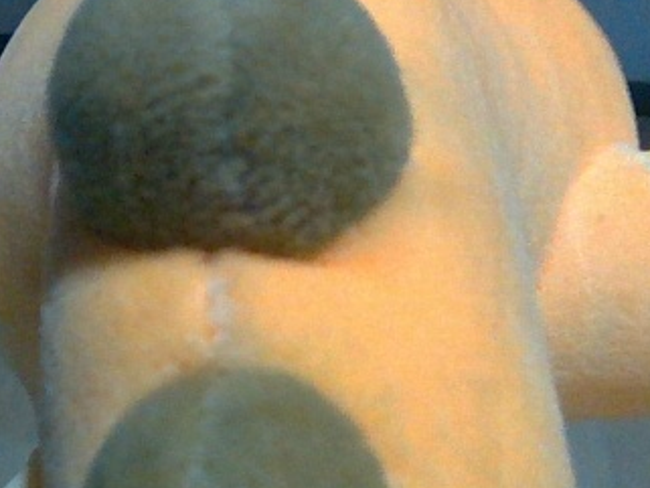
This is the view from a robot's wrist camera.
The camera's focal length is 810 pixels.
Pixel column 363, row 239 is at a depth of 2.5 in.
Pixel column 61, row 173 is at a depth of 2.6 in.
Pixel column 365, row 77 is at a depth of 2.5 in.
Pixel column 118, row 114 is at a depth of 2.3 in.
